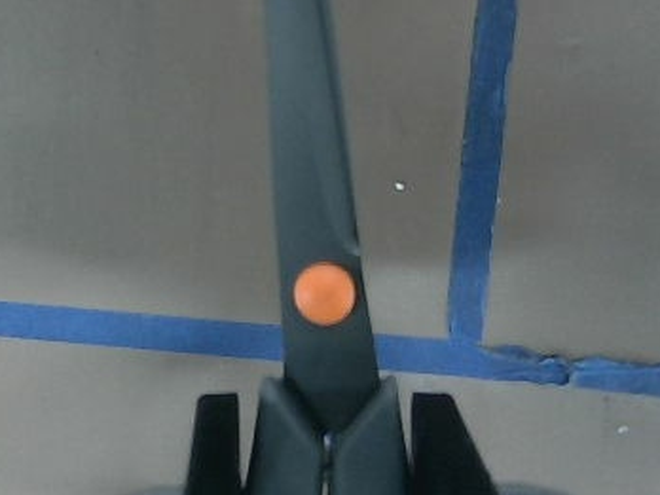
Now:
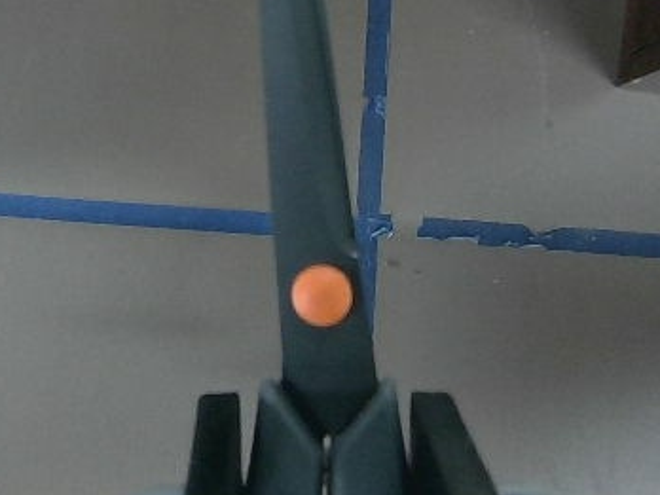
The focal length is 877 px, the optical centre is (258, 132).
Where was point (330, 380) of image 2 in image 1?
moved
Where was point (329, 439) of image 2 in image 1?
moved
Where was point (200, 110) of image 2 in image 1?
out of view
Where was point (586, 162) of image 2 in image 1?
out of view
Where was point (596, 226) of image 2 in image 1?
out of view
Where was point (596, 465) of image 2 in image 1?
out of view
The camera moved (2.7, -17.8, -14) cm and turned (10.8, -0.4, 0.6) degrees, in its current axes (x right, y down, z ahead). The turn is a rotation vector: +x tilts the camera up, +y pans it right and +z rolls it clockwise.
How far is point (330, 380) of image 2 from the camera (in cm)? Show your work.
Same point in image 1: it moved, so can't triangulate
Depth by eye ≈ 14.4 cm
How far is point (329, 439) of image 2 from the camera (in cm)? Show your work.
Same point in image 1: it moved, so can't triangulate
Depth by eye ≈ 14.3 cm
